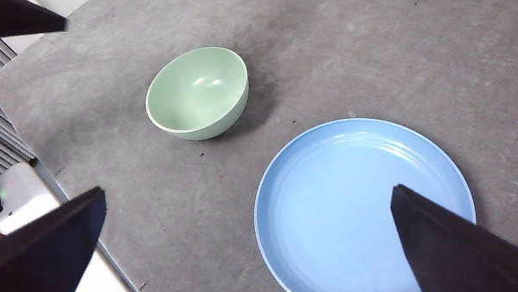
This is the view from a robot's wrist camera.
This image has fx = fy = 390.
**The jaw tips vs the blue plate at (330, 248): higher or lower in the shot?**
Higher.

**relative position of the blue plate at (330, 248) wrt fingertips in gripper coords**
79 millimeters right / 192 millimeters down / 195 millimeters forward.

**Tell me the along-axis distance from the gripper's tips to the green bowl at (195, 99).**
About 411 millimeters.

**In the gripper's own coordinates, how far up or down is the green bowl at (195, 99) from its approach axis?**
120 millimeters down.

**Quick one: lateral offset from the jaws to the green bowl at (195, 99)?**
74 millimeters left.

